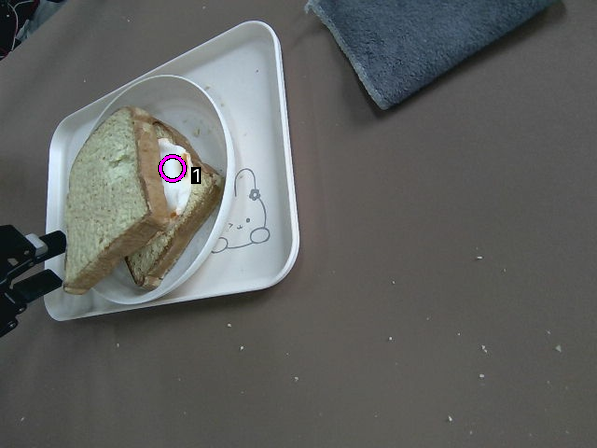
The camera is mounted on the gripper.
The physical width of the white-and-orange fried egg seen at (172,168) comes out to 2.5 cm.
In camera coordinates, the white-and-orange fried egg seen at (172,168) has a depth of 34.2 cm.
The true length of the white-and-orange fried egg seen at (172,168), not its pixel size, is 5.7 cm.
